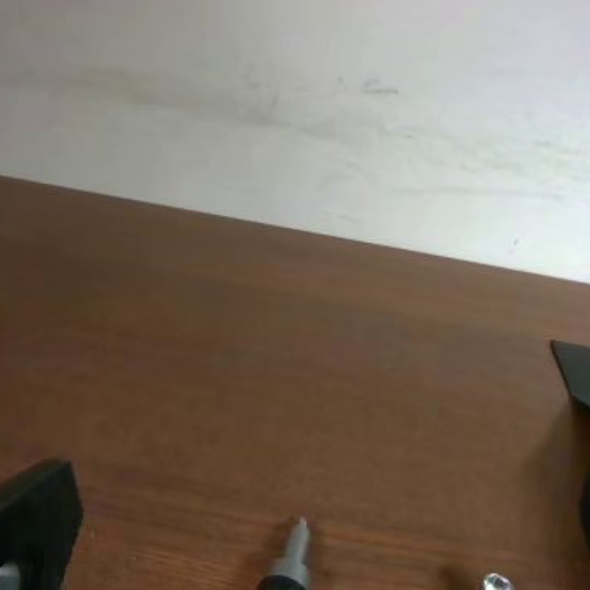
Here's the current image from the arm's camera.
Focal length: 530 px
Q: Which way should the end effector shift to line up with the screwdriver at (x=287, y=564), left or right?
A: left
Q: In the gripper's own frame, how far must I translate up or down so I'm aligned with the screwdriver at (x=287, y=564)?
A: down by 146mm
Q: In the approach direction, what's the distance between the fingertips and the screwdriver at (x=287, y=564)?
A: about 94mm
